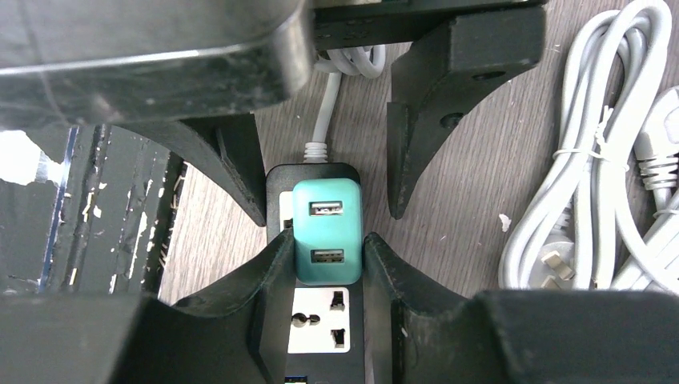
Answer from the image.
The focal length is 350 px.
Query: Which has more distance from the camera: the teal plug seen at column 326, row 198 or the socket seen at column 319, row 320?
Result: socket
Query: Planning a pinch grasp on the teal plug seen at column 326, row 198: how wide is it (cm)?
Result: 2.5
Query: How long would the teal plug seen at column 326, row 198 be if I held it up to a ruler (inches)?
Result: 1.5
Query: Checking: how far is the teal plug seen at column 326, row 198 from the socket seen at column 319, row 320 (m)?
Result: 0.079
